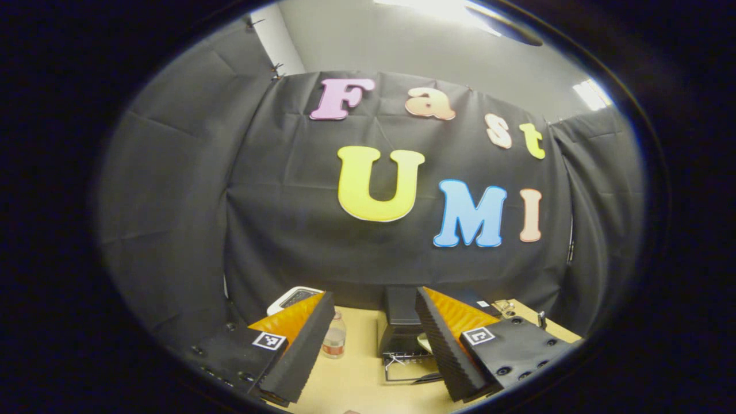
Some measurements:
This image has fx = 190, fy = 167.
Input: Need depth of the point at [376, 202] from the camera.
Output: 0.697 m
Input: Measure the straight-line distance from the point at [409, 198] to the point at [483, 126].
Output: 0.604 m
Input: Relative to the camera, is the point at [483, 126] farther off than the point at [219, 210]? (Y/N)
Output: Y
